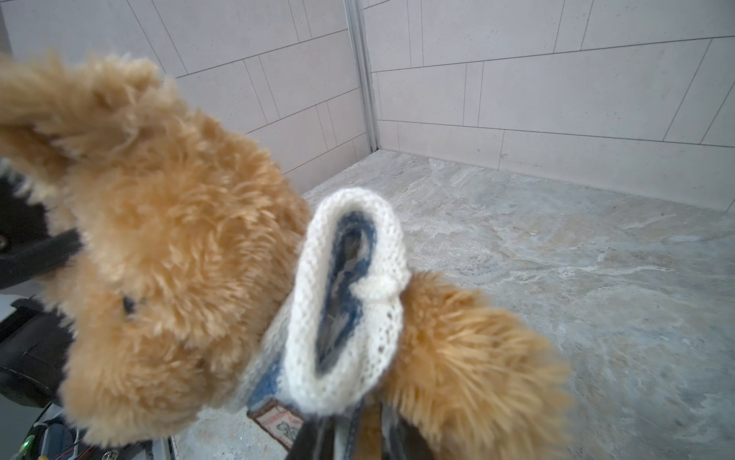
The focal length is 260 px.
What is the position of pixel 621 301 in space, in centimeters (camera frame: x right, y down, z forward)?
(31.5, 6.0, 30.5)

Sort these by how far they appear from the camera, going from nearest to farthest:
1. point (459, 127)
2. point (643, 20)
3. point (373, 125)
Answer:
point (643, 20), point (459, 127), point (373, 125)

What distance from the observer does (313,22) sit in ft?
2.113

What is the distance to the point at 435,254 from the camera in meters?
0.427

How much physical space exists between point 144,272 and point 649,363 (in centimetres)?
40.8

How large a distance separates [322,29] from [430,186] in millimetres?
476

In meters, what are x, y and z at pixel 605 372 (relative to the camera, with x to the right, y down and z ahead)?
(0.250, 0.116, 0.256)

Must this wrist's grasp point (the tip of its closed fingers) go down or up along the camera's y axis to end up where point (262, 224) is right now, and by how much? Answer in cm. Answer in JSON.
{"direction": "up", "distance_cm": 5.8}

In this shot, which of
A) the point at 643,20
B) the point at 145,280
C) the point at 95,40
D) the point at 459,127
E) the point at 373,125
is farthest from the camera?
the point at 373,125

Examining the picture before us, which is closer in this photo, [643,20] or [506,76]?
[643,20]

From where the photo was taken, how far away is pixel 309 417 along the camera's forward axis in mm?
75

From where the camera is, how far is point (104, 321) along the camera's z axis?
84 millimetres

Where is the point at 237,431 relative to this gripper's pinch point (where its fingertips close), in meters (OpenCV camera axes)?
(-0.129, 0.142, 0.196)

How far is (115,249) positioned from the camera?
7.6cm

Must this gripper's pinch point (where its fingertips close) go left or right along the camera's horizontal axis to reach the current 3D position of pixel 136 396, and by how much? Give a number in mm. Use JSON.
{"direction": "left", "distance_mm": 64}

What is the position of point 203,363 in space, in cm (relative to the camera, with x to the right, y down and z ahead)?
(-4.8, 3.4, 8.2)

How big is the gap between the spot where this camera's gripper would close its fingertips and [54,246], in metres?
0.136

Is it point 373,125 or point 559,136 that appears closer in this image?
point 559,136

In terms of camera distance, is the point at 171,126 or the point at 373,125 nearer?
the point at 171,126

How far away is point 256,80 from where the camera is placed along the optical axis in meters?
0.613

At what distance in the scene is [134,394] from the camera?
0.078m

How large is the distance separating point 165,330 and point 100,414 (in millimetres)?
33

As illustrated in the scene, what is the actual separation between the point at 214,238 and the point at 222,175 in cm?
2.0

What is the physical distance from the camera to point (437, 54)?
0.588 m

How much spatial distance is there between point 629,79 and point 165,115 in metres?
0.609

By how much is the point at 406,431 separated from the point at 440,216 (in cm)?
46.7

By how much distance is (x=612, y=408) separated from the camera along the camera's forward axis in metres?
0.235
